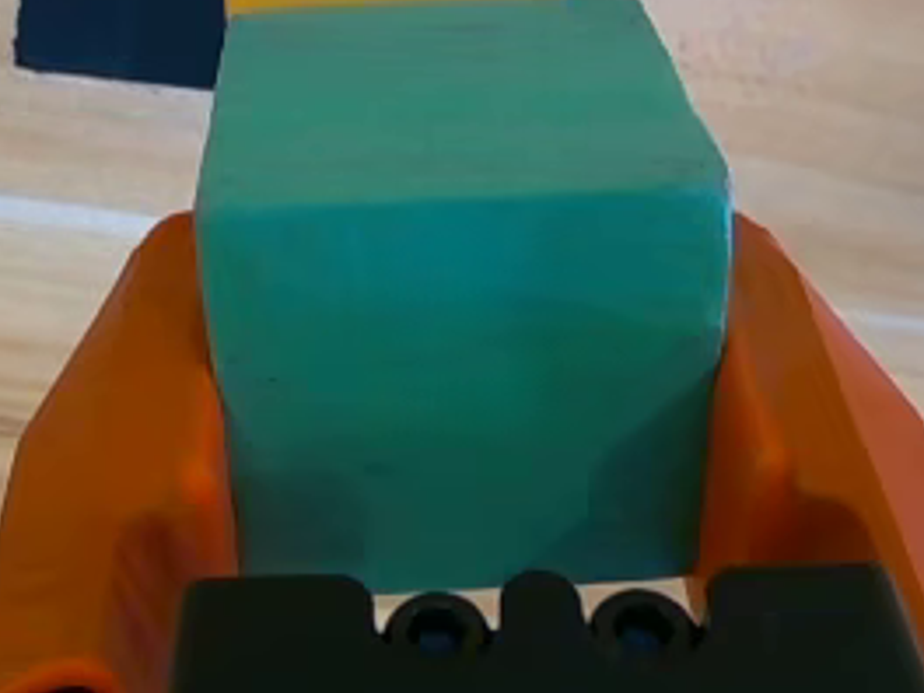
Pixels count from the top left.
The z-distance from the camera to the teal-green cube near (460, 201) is 106 mm.
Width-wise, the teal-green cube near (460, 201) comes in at 41 mm.
